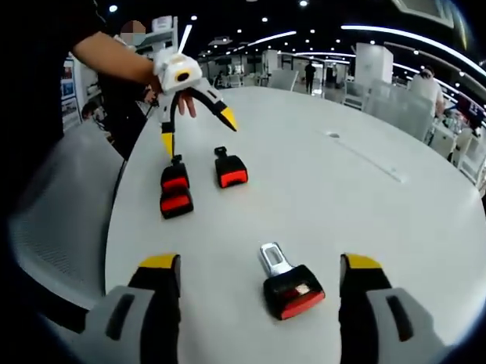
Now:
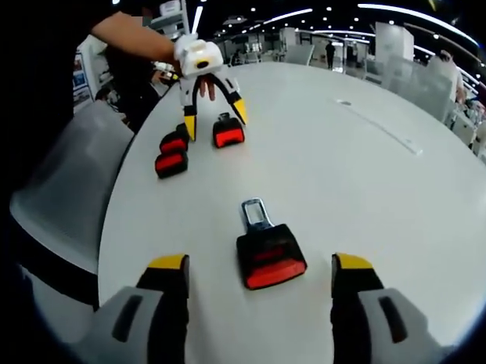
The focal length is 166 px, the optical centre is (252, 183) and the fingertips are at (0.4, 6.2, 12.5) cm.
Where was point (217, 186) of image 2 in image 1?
[228, 229]
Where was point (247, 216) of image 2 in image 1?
[266, 259]
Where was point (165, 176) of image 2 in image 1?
[171, 216]
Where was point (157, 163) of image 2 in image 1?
[162, 203]
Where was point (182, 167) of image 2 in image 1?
[189, 209]
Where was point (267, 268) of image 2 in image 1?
[294, 301]
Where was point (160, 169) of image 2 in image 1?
[165, 210]
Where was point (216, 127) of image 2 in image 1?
[219, 167]
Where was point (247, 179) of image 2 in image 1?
[256, 221]
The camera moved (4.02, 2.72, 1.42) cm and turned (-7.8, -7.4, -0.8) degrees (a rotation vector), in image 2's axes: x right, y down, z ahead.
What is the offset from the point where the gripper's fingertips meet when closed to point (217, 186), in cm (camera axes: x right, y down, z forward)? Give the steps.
Match in image 1: (228, 229)
Lens distortion: small
With the camera's turn undone = (228, 229) rotated by (7.8, 7.4, 0.8) degrees = (250, 205)
Disparity in x = 250 - 217 = 33 px
Pixels from centre = 250 - 252 = -2 px
Depth = (focal length × move right - pixels from centre × move ahead) / disparity = (166 × 4.02 - (-2) × 1.42) / 33 = (667.32 - (-2.84)) / 33 = 670.16 / 33 = 20.3 cm
Right of the camera = (x - centre x) × depth / focal length = (217 - 252) × 20.3 / 166 = -4.3 cm
Down from the camera = (y - centre y) × depth / focal length = (186 - 183) × 20.3 / 166 = 0.4 cm
Offset = (right, down, depth) - fingertips = (-4.3, 0.4, 20.3) - (0.4, 6.2, 12.5) = (-4.7, -5.8, 7.8) cm
Is that point where the fingertips would close? no
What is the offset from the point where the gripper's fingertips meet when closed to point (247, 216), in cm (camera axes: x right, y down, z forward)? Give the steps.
Match in image 1: (266, 259)
Lens distortion: small
With the camera's turn undone = (266, 259) rotated by (7.8, 7.4, 0.8) degrees = (286, 235)
Disparity in x = 286 - 247 = 39 px
Pixels from centre = 286 - 252 = 34 px
Depth = (focal length × move right - pixels from centre × move ahead) / disparity = (166 × 4.02 - 34 × 1.42) / 39 = (667.32 - 48.28) / 39 = 619.04 / 39 = 15.9 cm
Right of the camera = (x - centre x) × depth / focal length = (247 - 252) × 15.9 / 166 = -0.5 cm
Down from the camera = (y - centre y) × depth / focal length = (216 - 183) × 15.9 / 166 = 3.2 cm
Offset = (right, down, depth) - fingertips = (-0.5, 3.2, 15.9) - (0.4, 6.2, 12.5) = (-0.9, -3.0, 3.4) cm
Is that point where the fingertips would close? no
